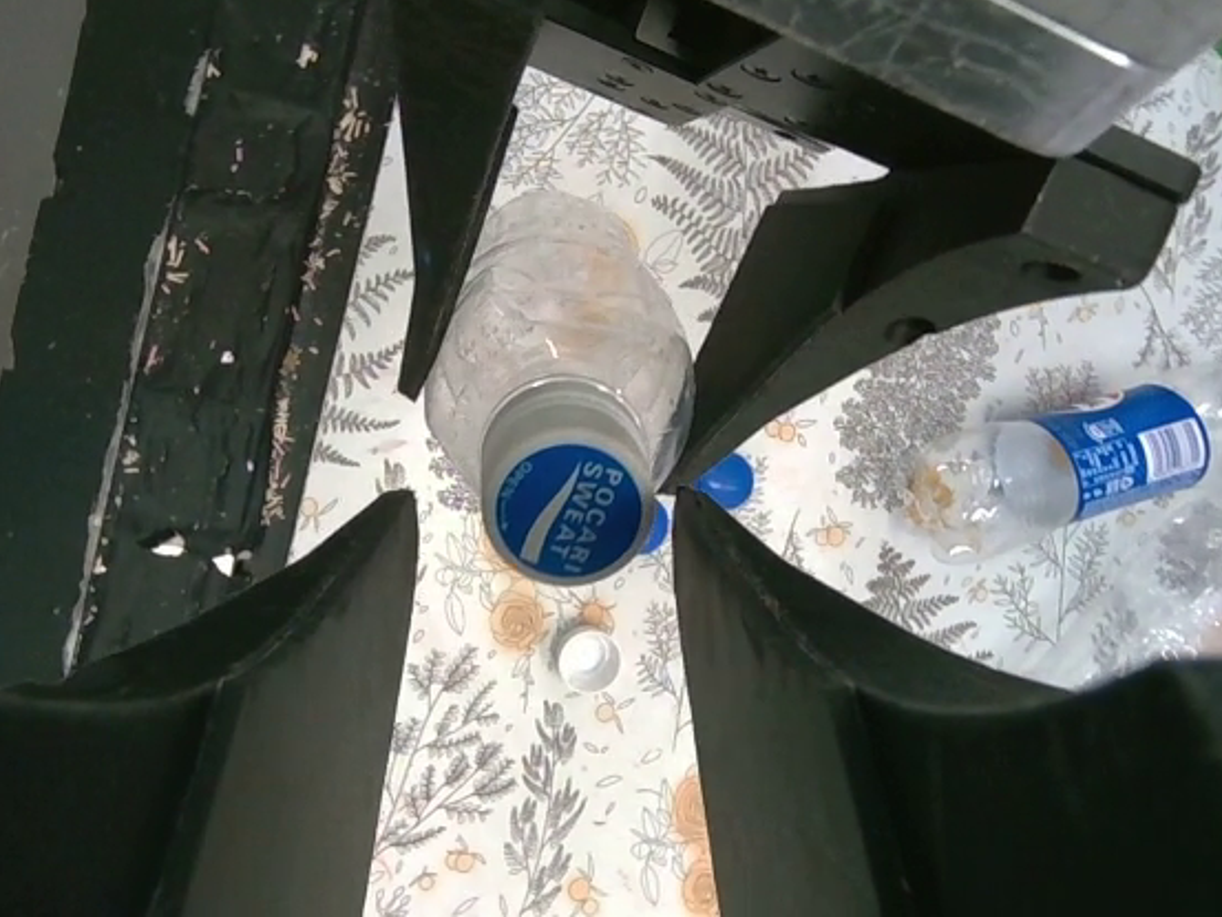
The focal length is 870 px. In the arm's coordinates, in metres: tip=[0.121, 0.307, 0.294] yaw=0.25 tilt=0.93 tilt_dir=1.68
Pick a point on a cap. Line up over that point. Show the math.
Cap: pixel (564, 473)
Where the gripper would land: (545, 507)
Offset right in the image ≈ 0.002 m
Offset up in the image ≈ 0.006 m
Image right, in the arm's axes = (cos(yaw), sin(yaw)) = (cos(0.25), sin(0.25)) = (0.969, 0.247)
Image up, in the arm's axes = (-sin(yaw), cos(yaw)) = (-0.247, 0.969)
Move = offset right · image right + offset up · image up = 0.002 · (0.969, 0.247) + 0.006 · (-0.247, 0.969) = (0.000, 0.006) m
New position = tip + move = (0.121, 0.307) + (0.000, 0.006) = (0.121, 0.313) m
Distance to move = √(0.000² + 0.006²) = 0.006 m
Already lined up (within 0.02 m)? 0.006 < 0.02, so yes
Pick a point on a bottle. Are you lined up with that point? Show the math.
Bottle: pixel (560, 392)
Where the gripper would land: (545, 507)
Offset right in the image ≈ 0.004 m
Offset up in the image ≈ 0.021 m
Image right, in the arm's axes = (cos(yaw), sin(yaw)) = (cos(0.25), sin(0.25)) = (0.969, 0.247)
Image up, in the arm's axes = (-sin(yaw), cos(yaw)) = (-0.247, 0.969)
Move = offset right · image right + offset up · image up = 0.004 · (0.969, 0.247) + 0.021 · (-0.247, 0.969) = (-0.001, 0.021) m
New position = tip + move = (0.121, 0.307) + (-0.001, 0.021) = (0.120, 0.328) m
Distance to move = √((-0.001)² + 0.021²) = 0.021 m
Lined up (within 0.02 m)? 0.021 ≥ 0.02, so no
